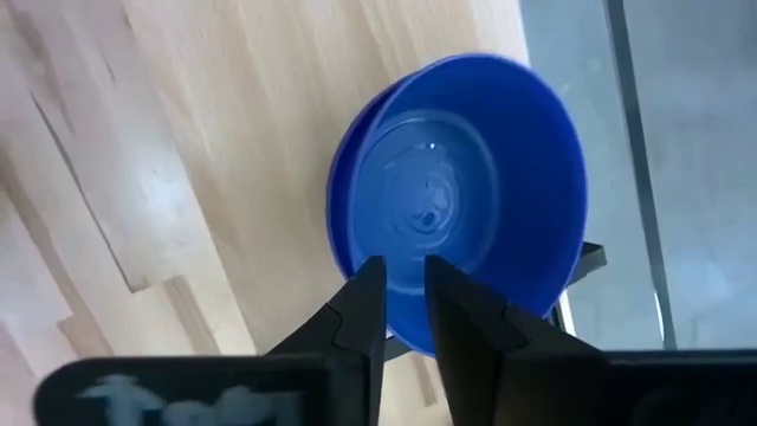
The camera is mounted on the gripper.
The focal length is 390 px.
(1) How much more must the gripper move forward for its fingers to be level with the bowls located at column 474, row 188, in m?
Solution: 0.098 m
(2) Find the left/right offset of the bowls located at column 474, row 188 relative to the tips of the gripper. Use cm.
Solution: right by 4.0 cm
